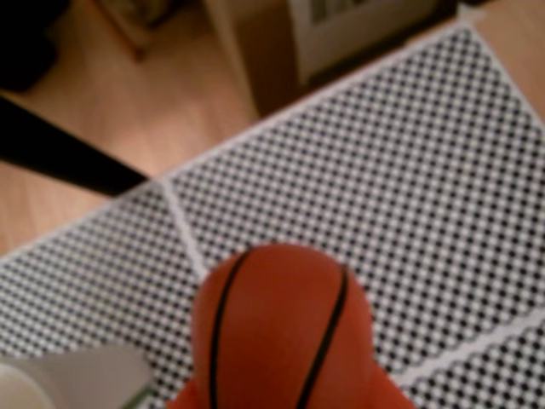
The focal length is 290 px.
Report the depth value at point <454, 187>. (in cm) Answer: 22.3 cm
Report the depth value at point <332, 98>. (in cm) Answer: 24.4 cm
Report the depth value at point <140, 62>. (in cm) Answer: 77.8 cm
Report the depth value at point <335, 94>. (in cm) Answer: 24.4 cm
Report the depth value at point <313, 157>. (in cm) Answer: 24.0 cm
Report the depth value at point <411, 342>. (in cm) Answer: 21.3 cm
